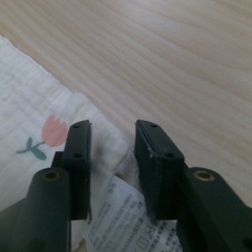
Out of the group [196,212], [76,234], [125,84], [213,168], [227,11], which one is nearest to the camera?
[196,212]

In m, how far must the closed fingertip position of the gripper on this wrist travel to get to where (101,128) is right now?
0.009

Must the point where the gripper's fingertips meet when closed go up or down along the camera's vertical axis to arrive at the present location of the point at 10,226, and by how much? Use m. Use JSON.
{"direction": "down", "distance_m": 0.018}

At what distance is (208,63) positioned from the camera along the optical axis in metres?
0.144

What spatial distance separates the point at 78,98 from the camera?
13.3 centimetres

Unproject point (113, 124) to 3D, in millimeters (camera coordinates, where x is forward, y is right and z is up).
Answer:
(119, -7, 1)

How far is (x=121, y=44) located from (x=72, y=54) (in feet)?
0.105

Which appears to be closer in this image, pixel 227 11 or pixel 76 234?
pixel 76 234

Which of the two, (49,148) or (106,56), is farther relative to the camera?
(106,56)

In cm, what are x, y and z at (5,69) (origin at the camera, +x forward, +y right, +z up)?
(14.4, -8.1, 3.8)

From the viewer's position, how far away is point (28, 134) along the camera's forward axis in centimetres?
12.6

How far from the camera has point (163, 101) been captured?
13.1 cm

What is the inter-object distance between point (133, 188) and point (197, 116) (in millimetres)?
58

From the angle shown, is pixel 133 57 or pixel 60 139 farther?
pixel 133 57

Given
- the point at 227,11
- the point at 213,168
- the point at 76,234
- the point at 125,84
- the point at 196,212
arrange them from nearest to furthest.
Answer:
1. the point at 196,212
2. the point at 76,234
3. the point at 213,168
4. the point at 125,84
5. the point at 227,11

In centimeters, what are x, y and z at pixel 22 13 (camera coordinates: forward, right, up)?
(16.2, -7.8, 8.5)

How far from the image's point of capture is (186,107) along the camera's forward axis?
13.0cm

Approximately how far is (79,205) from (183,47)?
0.117 metres

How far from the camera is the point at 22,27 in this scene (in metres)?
0.156

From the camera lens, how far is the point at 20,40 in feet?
0.494

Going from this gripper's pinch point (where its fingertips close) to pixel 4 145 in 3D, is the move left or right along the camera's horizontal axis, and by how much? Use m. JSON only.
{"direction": "left", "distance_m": 0.062}

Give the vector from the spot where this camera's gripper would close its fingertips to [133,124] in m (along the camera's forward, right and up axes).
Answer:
(0.007, 0.011, 0.007)

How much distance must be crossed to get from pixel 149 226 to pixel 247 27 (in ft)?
0.462

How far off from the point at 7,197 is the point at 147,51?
0.377 feet

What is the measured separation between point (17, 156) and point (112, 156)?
59mm

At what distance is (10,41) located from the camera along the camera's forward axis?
15.1 cm

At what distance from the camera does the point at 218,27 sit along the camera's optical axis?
15.7 centimetres
